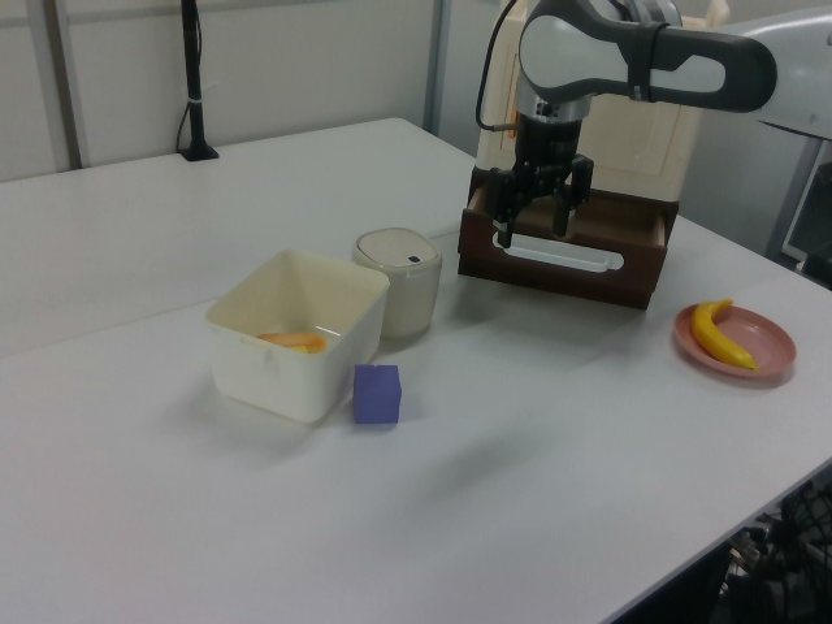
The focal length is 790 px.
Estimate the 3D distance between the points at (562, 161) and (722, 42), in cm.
30.1
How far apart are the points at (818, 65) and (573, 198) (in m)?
0.416
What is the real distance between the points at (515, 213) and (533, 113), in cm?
12.7
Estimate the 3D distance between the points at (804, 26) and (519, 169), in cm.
37.7
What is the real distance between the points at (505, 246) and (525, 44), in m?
0.291
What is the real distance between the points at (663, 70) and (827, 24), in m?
0.125
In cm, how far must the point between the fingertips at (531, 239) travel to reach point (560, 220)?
4.7
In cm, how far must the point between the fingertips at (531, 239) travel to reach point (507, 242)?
4.7
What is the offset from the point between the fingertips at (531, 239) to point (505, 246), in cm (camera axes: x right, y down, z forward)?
-3.7, 1.1, -2.8
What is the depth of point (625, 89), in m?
0.708
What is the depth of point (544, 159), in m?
0.923
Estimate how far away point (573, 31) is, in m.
0.721
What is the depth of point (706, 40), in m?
0.649
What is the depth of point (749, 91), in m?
0.639
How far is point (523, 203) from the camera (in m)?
0.959
